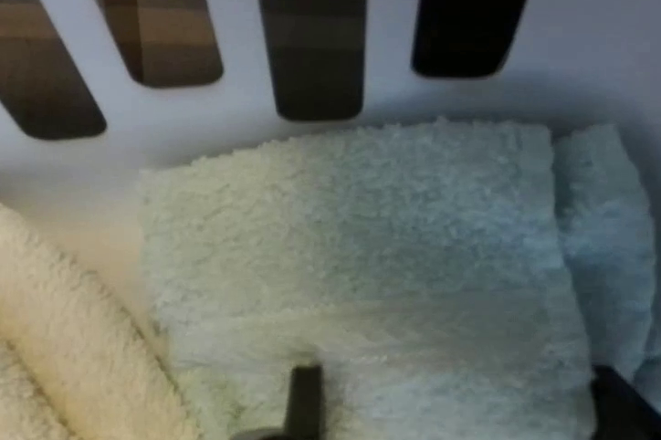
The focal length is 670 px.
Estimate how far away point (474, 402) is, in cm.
14.9
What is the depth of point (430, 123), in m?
0.165
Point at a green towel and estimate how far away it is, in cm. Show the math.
Position in the image: (375, 235)
Opposite edges: (158, 323), (648, 336)
Apparent span = sqrt((648 - 158)^2 + (336 - 323)^2) = 490 px
Physical span ≈ 11.7 cm
Depth = focal length * physical span / apparent span = 670 * 11.7 / 490 = 16.0 cm
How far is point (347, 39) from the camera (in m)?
0.142
